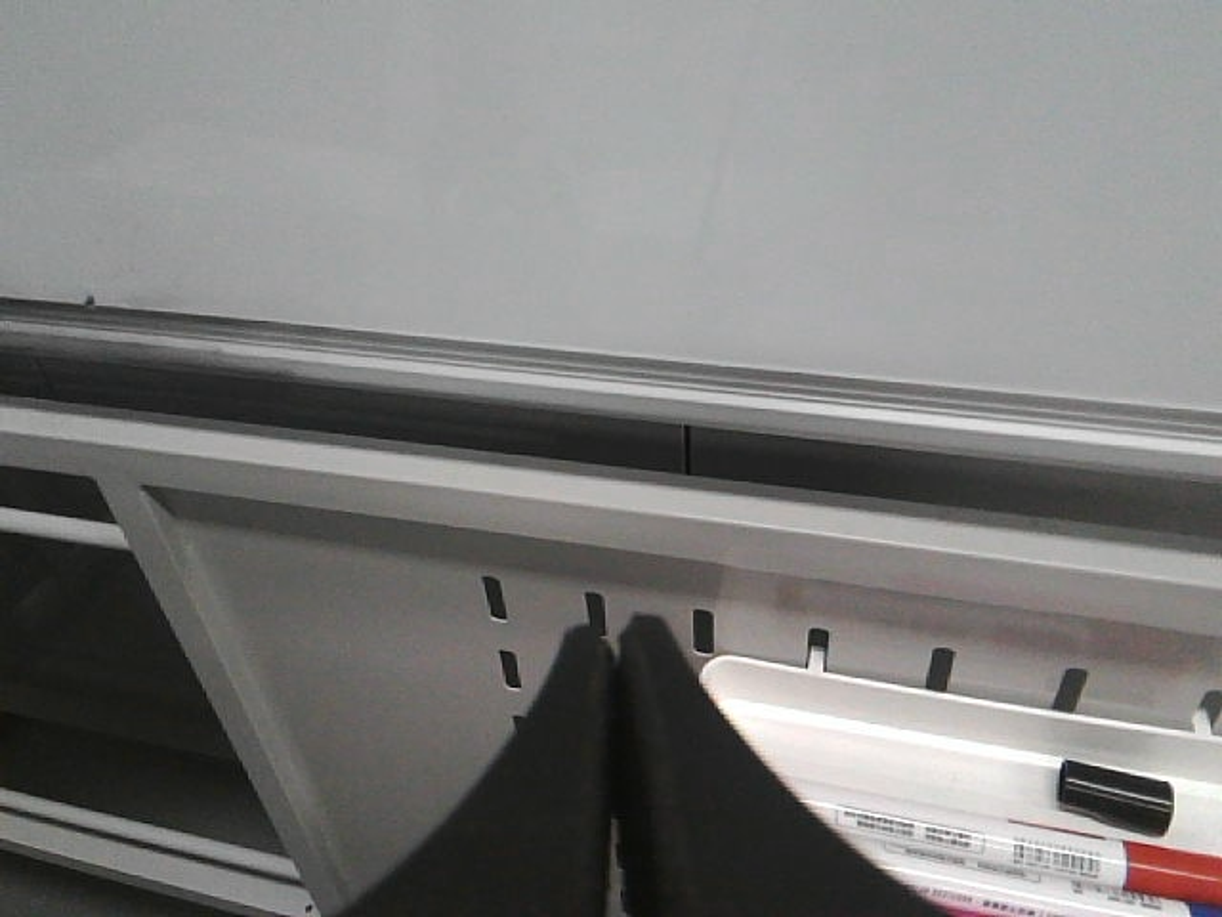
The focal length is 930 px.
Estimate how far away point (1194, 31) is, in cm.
18.0
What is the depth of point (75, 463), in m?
0.35
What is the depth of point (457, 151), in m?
0.23
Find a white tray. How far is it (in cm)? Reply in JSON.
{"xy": [955, 767], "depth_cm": 32.0}
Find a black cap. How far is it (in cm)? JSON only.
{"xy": [1117, 795], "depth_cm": 30.1}
